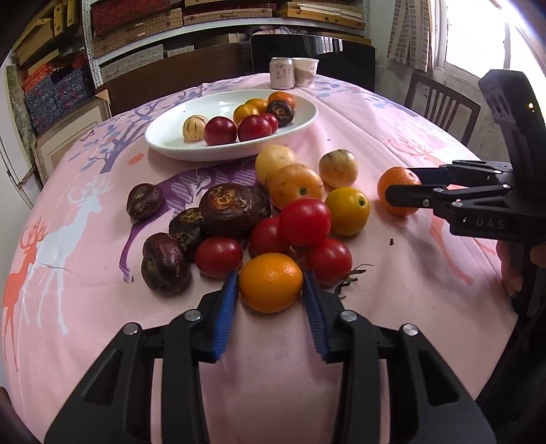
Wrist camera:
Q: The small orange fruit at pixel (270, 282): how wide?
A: 36 millimeters
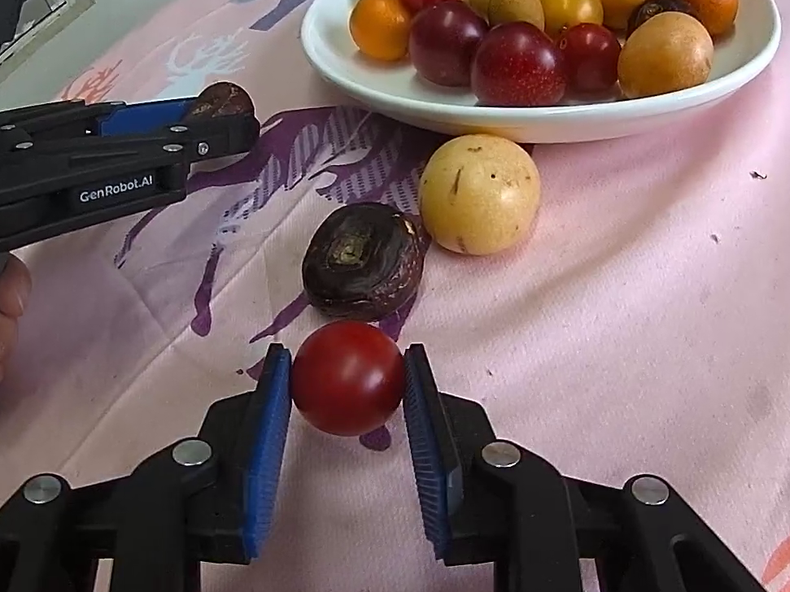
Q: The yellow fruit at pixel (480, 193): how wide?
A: 40 millimeters
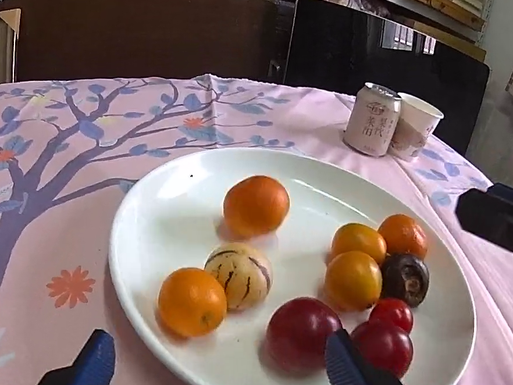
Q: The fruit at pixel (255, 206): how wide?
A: 49 millimeters
